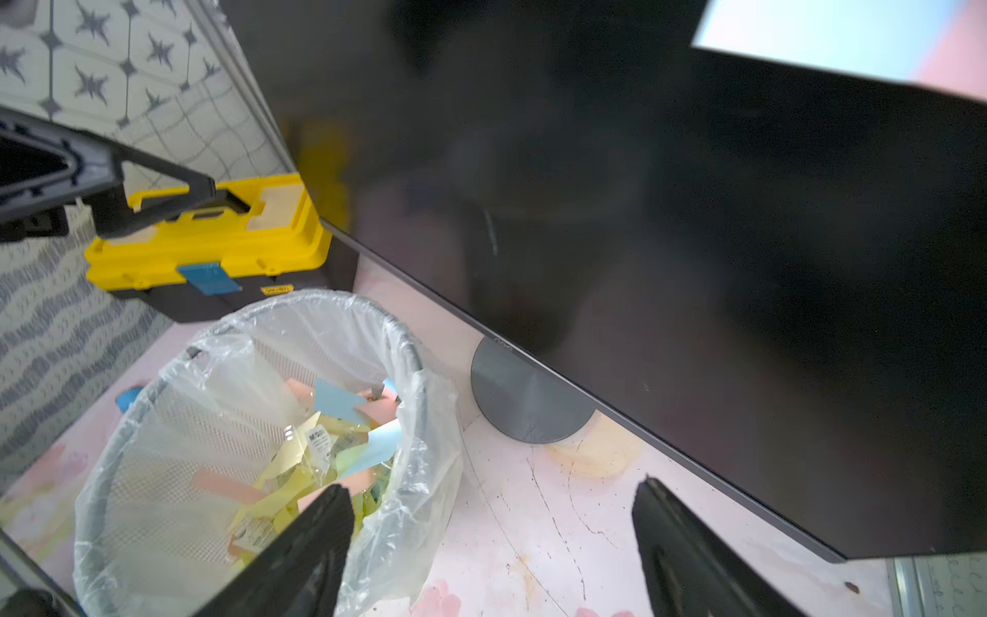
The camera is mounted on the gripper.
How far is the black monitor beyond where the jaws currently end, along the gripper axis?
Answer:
around 0.099 m
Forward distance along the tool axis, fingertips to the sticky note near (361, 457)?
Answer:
around 0.166 m
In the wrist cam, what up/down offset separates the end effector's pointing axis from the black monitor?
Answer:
0.045 m up
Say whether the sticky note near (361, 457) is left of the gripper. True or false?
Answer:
true
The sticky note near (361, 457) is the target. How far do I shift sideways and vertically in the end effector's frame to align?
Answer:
0.121 m left; 0.179 m down
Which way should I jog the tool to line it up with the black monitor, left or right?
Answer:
right
